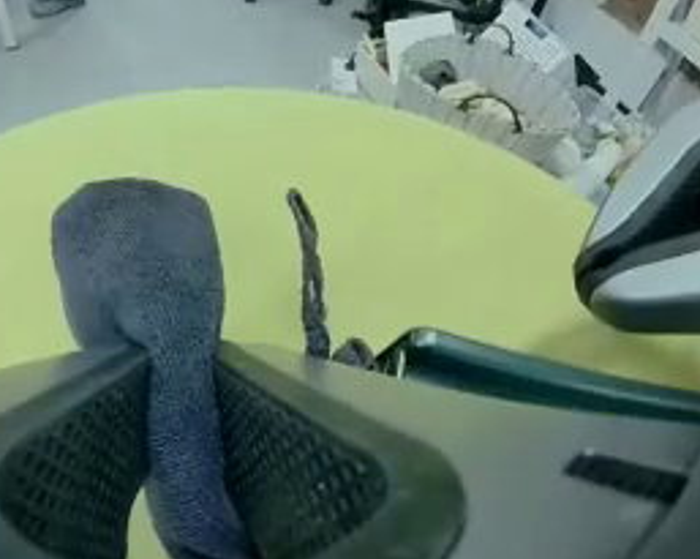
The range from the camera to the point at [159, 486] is 100 millimetres.
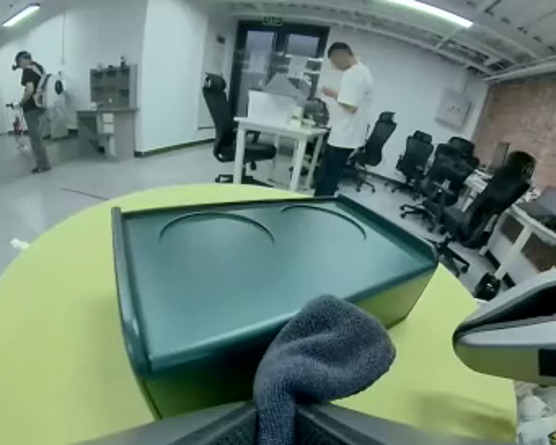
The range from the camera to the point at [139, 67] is 3035 millimetres.
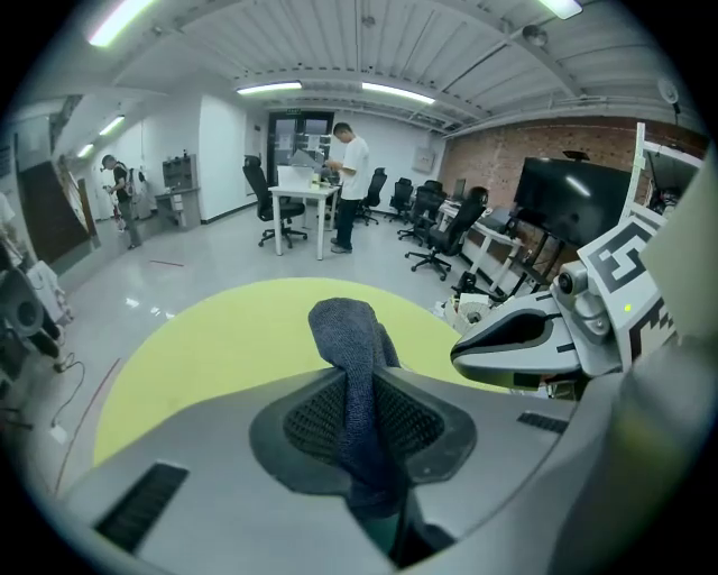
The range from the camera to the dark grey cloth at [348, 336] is 95 millimetres.
